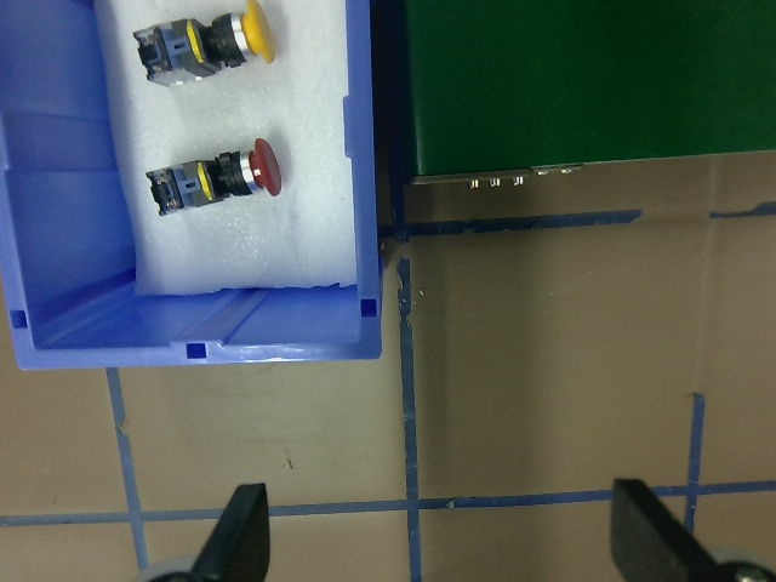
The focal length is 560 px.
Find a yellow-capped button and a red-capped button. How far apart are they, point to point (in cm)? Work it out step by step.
Yellow-capped button: pixel (207, 43), depth: about 34.7 cm
Red-capped button: pixel (217, 182), depth: about 36.4 cm
Difference in the image plane: about 8.3 cm
Depth difference = 36.4 - 34.7 = 1.7 cm
Total distance = sqrt(difference in the image plane^2 + depth difference^2) = sqrt(8.3^2 + 1.7^2) = 8.5 cm
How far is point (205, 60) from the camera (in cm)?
34.9
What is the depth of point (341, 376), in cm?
45.9
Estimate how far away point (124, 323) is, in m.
0.36
